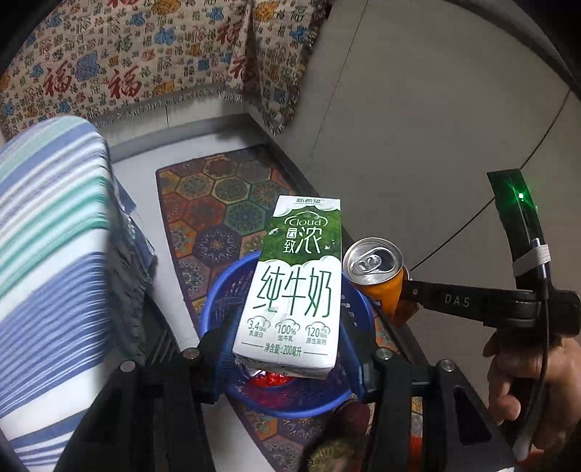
So how far away from us is the green-and-white milk carton at <294, 283> in this picture, in centimetres? No need to be exact. Answer in JSON.
=> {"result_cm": 12}
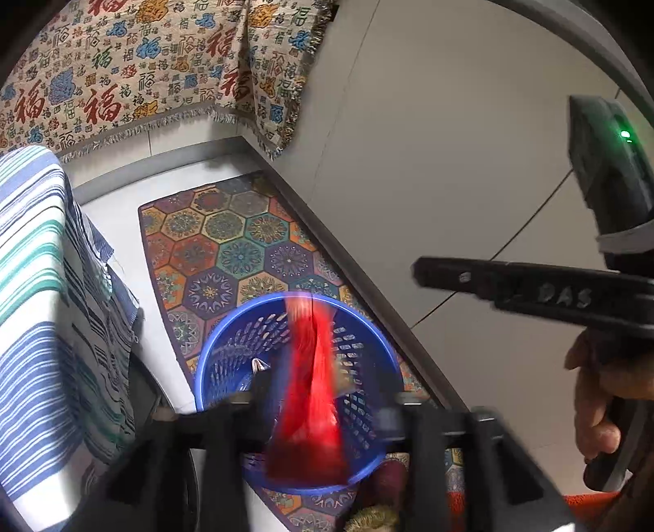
So how far away from us is the surface at <121, 283> in this picture, in centimetres? No need to be exact. Answer in JSON.
=> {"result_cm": 36}
